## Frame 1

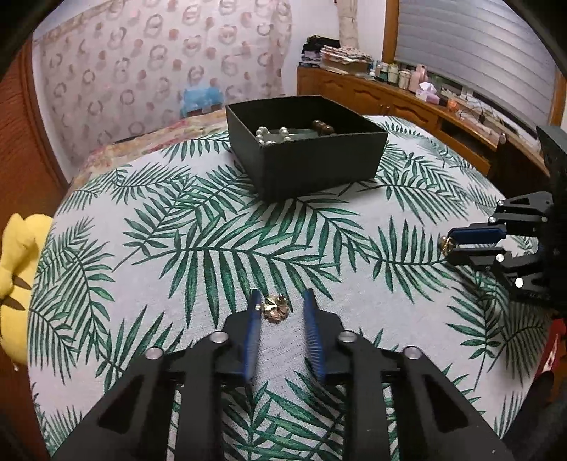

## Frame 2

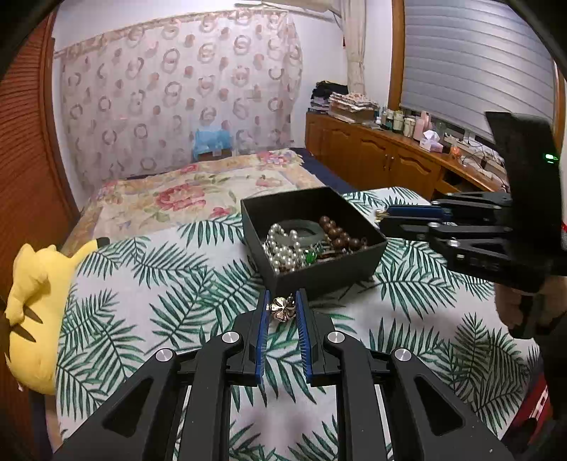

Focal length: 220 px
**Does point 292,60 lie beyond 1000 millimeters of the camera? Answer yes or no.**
yes

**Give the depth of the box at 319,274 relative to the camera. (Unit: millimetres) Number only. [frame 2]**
195

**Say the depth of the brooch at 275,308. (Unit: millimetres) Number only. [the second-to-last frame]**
126

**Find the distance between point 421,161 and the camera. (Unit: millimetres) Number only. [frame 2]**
1069

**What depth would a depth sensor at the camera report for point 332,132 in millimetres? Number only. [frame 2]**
1756

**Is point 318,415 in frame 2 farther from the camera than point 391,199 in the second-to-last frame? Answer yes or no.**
no

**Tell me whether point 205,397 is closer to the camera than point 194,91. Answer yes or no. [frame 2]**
yes

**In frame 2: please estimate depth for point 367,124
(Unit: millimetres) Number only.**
1456

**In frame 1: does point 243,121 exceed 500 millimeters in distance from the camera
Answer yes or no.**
no

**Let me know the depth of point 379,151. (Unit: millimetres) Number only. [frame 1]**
184

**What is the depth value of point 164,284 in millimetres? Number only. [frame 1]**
134

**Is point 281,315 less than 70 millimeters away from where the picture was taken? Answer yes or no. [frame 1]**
no

